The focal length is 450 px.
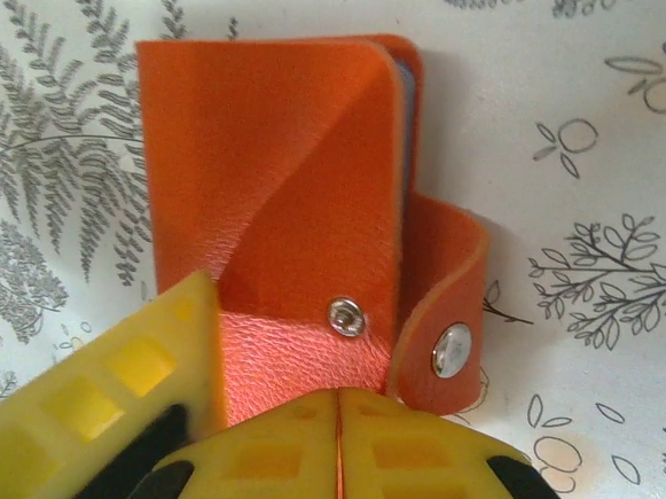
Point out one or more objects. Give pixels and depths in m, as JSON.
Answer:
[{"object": "orange card holder", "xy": [274, 194], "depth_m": 0.091}]

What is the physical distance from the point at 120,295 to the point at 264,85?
0.338ft

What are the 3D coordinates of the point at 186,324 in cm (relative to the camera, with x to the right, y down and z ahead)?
(-2.9, 1.5, 8.8)

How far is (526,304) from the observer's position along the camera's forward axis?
0.087 meters

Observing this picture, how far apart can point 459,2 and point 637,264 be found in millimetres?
55

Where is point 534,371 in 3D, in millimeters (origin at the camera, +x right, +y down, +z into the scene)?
(41, 24, 90)

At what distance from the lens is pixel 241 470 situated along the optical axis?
2.72 inches

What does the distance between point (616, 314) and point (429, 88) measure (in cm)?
5.4

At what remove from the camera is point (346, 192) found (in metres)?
0.082

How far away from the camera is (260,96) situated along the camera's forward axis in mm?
87

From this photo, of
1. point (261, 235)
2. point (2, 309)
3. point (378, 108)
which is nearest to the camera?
point (378, 108)

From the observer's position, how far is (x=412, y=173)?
8.8 centimetres

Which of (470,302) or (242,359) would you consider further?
(242,359)

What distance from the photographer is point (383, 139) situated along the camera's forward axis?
0.250 ft

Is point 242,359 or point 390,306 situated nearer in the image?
point 390,306

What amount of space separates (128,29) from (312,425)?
0.112 m

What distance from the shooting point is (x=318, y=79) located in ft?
0.261

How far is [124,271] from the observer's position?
150 mm
